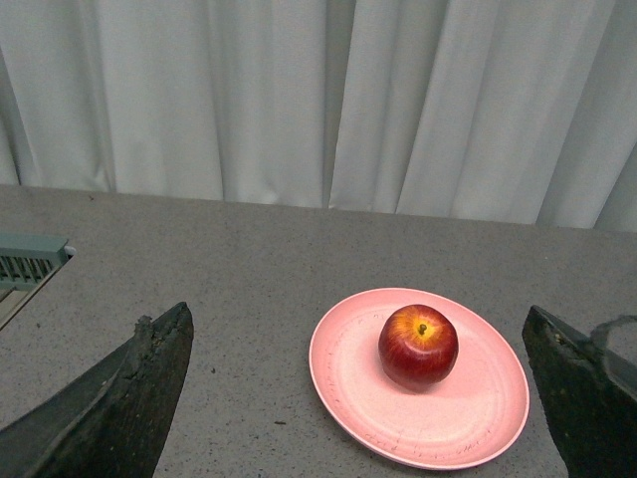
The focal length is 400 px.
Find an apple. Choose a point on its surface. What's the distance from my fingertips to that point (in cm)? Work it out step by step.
Where the fingertips would meet: pixel (358, 317), depth ≈ 10.2 cm
Apple: pixel (417, 346), depth ≈ 37.9 cm
Forward = object depth - fingertip depth = 37.9 - 10.2 = 27.7 cm
Right of the fingertips ≈ 8.5 cm
Down from the fingertips ≈ 7.8 cm
Distance = √(forward² + right² + down²) = √(27.7² + 8.5² + 7.8²) = 30.0 cm
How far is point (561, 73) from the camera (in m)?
0.598
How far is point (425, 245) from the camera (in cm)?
66.0
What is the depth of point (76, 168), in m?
0.747
